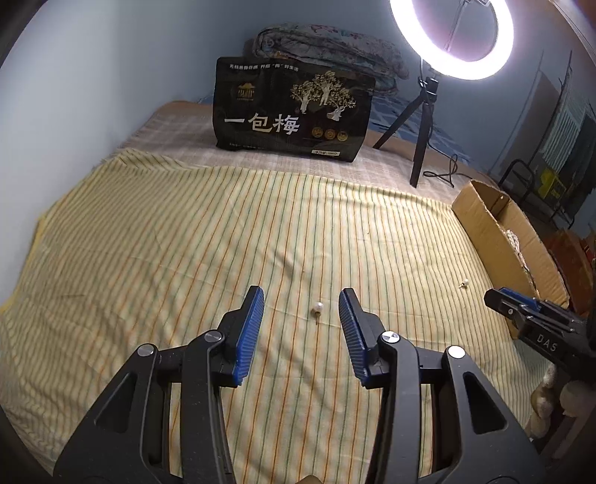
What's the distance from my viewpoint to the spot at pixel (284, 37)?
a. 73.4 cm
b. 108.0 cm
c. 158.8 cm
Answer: a.
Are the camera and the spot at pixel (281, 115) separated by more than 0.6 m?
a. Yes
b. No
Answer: b.
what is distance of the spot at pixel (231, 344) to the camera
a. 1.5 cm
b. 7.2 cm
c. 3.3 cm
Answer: b.
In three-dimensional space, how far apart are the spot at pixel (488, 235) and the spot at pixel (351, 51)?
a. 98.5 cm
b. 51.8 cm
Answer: a.
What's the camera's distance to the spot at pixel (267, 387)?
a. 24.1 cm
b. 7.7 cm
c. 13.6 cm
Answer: c.
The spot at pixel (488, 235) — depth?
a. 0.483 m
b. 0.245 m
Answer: b.
